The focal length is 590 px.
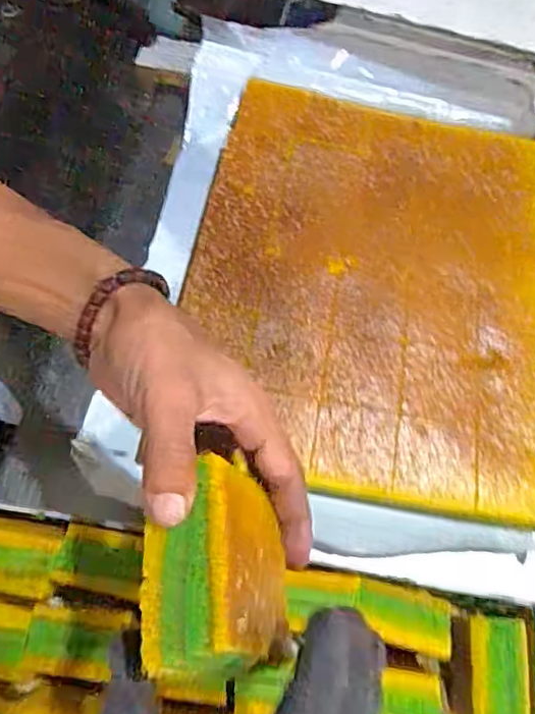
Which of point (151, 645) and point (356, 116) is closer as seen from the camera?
point (151, 645)

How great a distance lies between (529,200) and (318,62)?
289mm

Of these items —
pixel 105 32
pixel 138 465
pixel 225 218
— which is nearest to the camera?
pixel 138 465

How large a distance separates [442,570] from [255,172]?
42.2 centimetres

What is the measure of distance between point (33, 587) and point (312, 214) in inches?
16.25

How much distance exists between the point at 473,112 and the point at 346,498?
458 millimetres

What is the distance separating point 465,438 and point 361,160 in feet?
1.036

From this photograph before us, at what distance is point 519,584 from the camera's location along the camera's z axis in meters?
0.519

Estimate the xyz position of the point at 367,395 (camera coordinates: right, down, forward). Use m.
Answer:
(0.091, 0.034, 0.535)

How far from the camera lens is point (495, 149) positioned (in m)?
0.644

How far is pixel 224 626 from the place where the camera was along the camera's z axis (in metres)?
0.227

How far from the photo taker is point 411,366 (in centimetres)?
55.2

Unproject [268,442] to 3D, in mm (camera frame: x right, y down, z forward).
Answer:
(1, 41, 293)

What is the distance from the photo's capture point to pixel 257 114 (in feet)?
2.063

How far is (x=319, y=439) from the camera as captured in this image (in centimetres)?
51.8

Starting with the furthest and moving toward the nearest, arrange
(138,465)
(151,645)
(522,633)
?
(138,465) > (522,633) > (151,645)

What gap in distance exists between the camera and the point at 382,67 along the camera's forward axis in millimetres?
652

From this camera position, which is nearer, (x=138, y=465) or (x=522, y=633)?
(x=522, y=633)

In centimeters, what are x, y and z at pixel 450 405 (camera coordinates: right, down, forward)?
(16.8, 4.4, 54.0)

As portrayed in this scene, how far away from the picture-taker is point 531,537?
52.9 centimetres

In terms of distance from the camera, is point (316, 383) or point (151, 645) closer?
point (151, 645)

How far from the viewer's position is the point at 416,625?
446 millimetres
